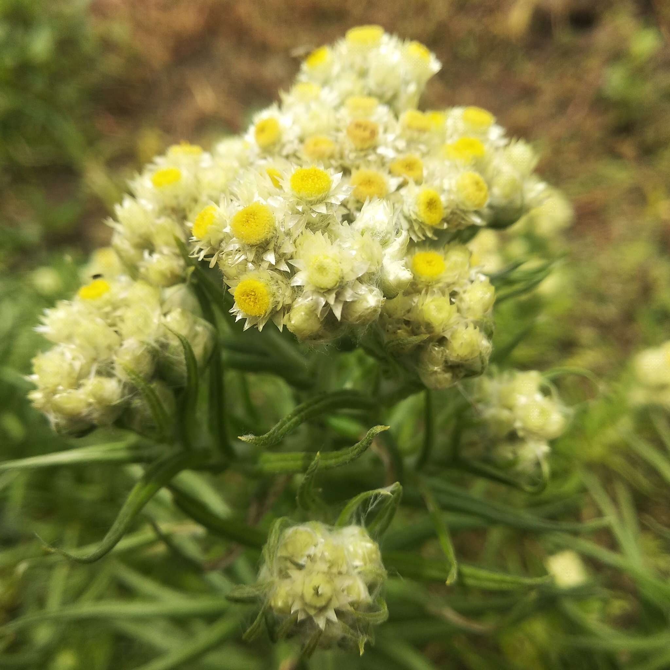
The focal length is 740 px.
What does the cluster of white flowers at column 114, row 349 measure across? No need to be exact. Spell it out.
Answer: Two centimetres.
